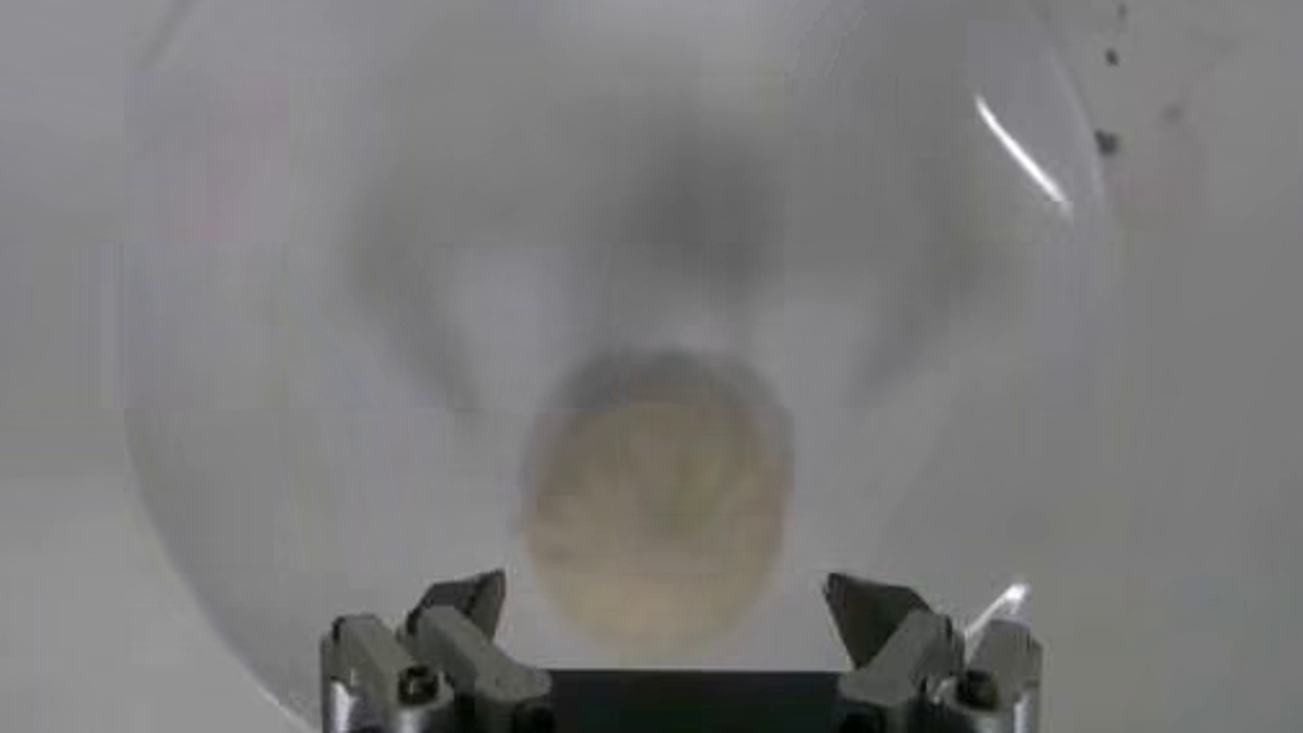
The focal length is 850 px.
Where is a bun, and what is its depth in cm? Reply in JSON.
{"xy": [659, 494], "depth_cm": 28.3}
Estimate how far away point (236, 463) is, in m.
0.252
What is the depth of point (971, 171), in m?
0.278
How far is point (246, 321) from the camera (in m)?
0.252
